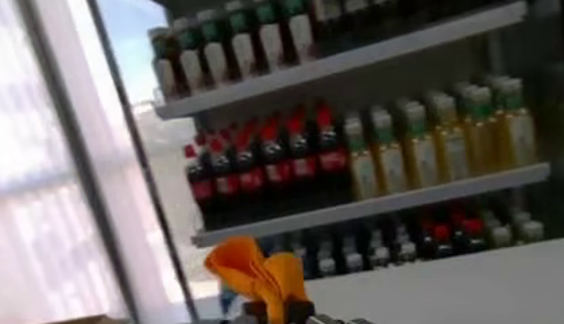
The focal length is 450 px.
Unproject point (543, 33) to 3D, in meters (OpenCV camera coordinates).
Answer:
(0.543, -0.266, 0.991)

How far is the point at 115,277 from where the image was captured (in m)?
2.00

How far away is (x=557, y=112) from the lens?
3.255 feet

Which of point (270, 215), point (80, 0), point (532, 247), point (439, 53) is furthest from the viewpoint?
point (80, 0)

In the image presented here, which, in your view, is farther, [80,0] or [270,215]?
[80,0]

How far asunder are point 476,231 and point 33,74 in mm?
1802

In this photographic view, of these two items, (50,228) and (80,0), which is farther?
(50,228)

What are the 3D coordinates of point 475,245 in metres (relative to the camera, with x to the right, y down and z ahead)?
(0.472, 0.204, 1.109)

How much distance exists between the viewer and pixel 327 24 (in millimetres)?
1107

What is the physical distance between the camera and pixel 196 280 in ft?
6.32

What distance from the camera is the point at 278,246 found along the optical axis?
1330 mm

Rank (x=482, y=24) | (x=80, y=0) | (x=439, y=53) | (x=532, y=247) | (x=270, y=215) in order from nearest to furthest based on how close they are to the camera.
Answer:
1. (x=532, y=247)
2. (x=482, y=24)
3. (x=270, y=215)
4. (x=439, y=53)
5. (x=80, y=0)

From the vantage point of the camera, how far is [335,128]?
45.85 inches

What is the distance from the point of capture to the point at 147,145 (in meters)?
1.84

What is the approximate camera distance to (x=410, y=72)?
4.566 ft

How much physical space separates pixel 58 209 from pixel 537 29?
1.94 metres

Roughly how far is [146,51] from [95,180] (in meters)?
0.62

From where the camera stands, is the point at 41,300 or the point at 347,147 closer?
the point at 347,147

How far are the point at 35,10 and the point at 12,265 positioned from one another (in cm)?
122.0

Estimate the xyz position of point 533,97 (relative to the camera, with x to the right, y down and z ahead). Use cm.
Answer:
(57.0, -14.3, 106.7)

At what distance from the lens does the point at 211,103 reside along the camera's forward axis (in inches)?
45.20

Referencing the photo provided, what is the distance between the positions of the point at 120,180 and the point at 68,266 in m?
0.56

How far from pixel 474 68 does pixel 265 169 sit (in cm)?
71.3
